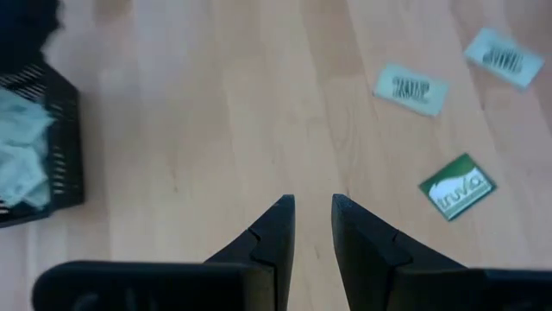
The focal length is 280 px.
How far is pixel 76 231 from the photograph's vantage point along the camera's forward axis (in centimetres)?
28.4

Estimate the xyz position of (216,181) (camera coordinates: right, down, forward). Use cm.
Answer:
(-6.1, 2.3, 27.4)

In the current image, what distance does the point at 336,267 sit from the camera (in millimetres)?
248

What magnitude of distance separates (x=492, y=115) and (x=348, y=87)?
13.1cm

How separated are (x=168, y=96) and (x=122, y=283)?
0.289 m

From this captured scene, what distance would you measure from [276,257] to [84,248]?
0.302 metres

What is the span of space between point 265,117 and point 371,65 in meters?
0.116

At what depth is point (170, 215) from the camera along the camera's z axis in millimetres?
274

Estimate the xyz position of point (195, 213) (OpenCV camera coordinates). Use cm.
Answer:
(-8.1, 5.4, 27.2)

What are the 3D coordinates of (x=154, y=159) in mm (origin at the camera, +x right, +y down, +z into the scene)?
(-127, 1, 286)

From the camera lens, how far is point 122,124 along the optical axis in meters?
0.297

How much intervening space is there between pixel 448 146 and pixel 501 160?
4.6cm

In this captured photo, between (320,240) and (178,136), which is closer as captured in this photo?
(320,240)

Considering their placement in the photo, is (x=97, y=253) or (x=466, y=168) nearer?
(x=466, y=168)

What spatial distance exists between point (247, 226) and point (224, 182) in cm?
4.8

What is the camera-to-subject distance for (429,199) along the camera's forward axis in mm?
247

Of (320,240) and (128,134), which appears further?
(128,134)

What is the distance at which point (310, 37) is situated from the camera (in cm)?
28.6

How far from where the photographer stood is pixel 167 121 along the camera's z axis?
0.291m

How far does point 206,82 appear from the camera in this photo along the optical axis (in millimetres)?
292

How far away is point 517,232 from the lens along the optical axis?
234mm
